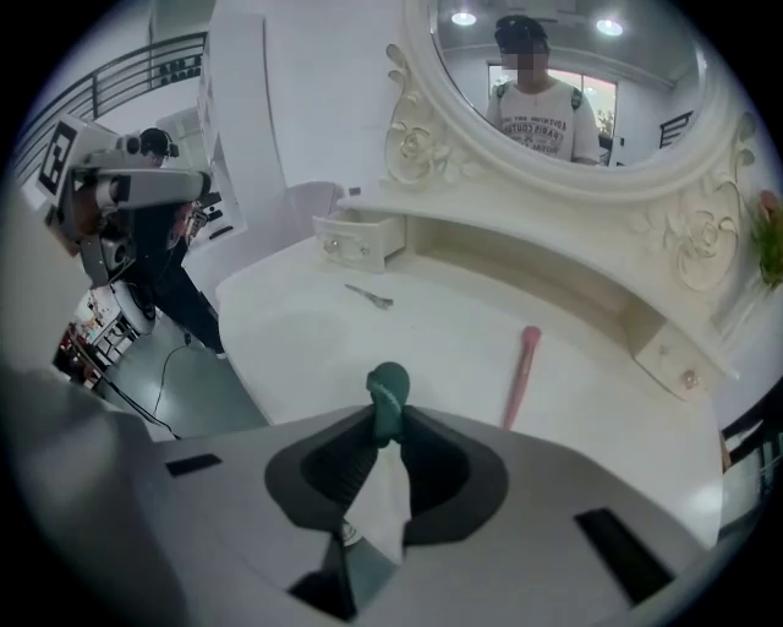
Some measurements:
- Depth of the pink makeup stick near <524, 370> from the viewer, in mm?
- around 149 millimetres
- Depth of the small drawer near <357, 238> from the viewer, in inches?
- around 10.2 inches
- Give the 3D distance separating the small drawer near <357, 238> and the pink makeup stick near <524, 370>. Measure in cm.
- around 26.5 centimetres
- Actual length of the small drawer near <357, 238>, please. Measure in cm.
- around 15.1 centimetres
